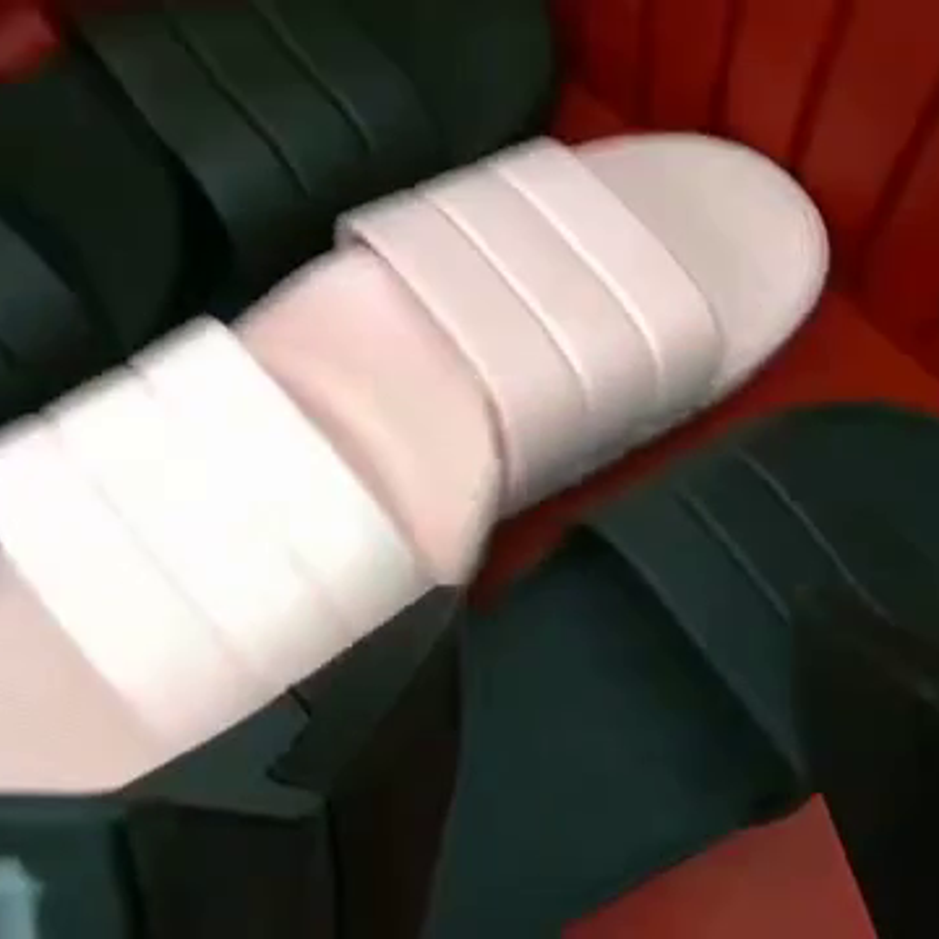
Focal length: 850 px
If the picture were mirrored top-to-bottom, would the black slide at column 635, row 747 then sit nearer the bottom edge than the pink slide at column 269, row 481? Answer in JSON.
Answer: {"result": "no"}
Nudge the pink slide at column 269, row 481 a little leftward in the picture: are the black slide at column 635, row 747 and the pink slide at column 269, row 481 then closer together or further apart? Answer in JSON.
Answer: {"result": "further apart"}
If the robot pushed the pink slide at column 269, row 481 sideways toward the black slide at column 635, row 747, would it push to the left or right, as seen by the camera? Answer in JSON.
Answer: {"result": "right"}
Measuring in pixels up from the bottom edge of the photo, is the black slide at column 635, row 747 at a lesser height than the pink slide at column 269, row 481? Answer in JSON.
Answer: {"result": "yes"}
